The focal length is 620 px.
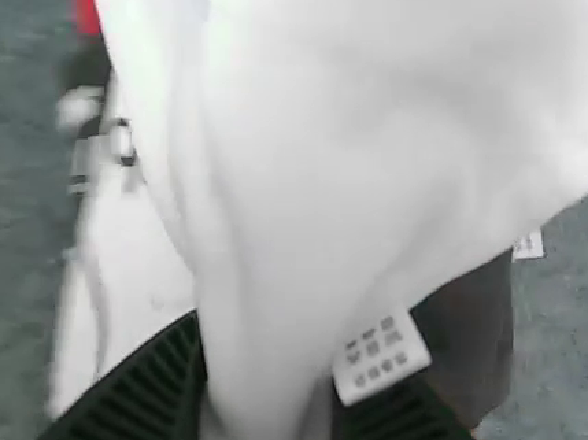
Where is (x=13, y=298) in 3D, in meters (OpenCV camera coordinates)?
(-0.114, 0.032, 0.254)

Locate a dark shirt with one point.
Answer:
(484,329)

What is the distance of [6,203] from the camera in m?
0.254

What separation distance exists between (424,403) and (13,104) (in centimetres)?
21.9

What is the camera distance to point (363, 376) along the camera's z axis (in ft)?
0.334

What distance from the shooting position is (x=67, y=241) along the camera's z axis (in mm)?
258

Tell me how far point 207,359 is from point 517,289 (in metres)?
0.220

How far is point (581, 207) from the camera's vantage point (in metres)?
0.303

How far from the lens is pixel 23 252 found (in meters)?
0.255

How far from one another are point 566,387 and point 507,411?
0.034 meters

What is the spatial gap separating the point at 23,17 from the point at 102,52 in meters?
0.069

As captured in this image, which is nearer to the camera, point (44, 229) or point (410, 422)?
point (410, 422)

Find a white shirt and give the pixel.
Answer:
[378, 96]

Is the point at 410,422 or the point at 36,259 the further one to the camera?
the point at 36,259

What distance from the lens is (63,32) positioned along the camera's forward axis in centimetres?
25.7

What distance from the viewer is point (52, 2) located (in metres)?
0.257

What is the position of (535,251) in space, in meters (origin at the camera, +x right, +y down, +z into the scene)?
(0.117, 0.015, 0.298)

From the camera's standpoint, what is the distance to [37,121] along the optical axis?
256 mm
